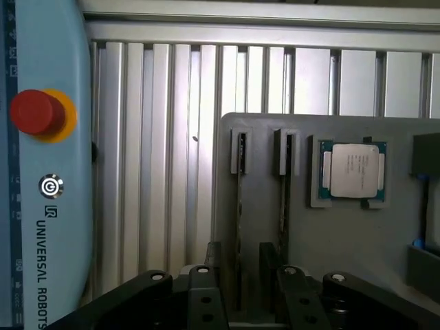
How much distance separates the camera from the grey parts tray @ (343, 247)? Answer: 22.6 cm
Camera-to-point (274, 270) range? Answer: 11.3 cm
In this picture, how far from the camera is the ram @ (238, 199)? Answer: 20.7 cm
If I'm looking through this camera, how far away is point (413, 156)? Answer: 22.2 cm
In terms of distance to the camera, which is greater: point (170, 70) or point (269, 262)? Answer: Point (170, 70)
